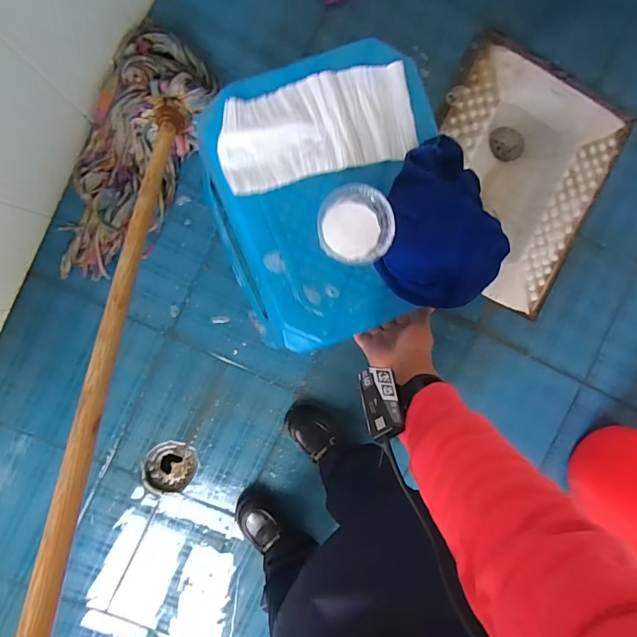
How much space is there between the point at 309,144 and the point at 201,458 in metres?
0.72

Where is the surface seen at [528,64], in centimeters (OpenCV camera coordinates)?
(46.6, -56.6, 94.4)

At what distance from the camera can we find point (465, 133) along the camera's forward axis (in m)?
0.92

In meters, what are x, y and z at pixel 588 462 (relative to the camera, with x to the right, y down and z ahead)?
(0.615, 0.328, 0.966)

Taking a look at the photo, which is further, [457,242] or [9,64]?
[9,64]

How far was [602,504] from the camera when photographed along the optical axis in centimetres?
89.9

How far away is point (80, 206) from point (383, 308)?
2.123ft

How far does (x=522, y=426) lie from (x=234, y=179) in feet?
2.90

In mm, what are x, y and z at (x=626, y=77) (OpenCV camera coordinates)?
(687, -537, 946)

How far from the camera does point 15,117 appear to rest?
65.8cm

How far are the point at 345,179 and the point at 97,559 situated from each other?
93.5 centimetres

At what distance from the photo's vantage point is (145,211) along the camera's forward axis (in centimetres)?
63.4

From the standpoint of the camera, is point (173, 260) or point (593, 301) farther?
point (593, 301)

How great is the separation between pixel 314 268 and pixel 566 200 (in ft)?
2.58

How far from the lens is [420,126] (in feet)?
1.54

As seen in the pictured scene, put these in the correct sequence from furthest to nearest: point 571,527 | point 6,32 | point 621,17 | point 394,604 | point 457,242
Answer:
point 621,17, point 6,32, point 394,604, point 457,242, point 571,527

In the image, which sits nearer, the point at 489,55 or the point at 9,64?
the point at 9,64

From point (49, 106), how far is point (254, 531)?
88.3cm

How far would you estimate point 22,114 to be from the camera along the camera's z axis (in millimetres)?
669

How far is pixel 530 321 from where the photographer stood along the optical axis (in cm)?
97.5

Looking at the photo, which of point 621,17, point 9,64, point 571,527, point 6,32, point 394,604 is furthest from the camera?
point 621,17

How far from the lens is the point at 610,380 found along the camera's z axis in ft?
3.30

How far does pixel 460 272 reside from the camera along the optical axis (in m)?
0.46
